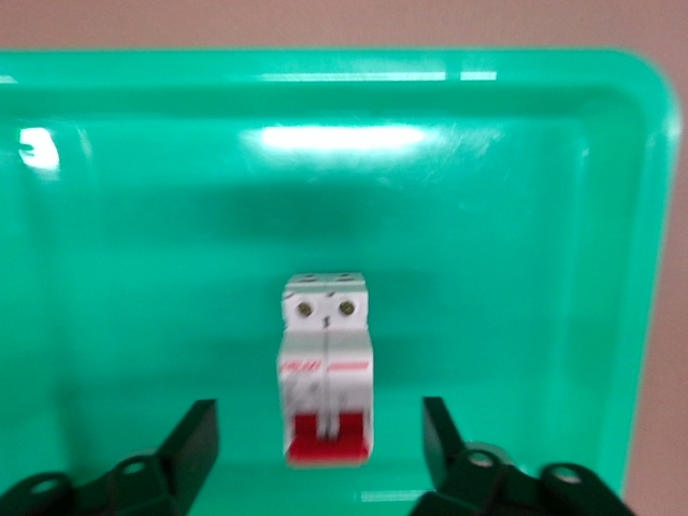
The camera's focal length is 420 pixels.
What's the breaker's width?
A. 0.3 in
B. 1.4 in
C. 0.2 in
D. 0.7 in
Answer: B
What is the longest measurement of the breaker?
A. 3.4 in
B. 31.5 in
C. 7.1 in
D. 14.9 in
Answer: A
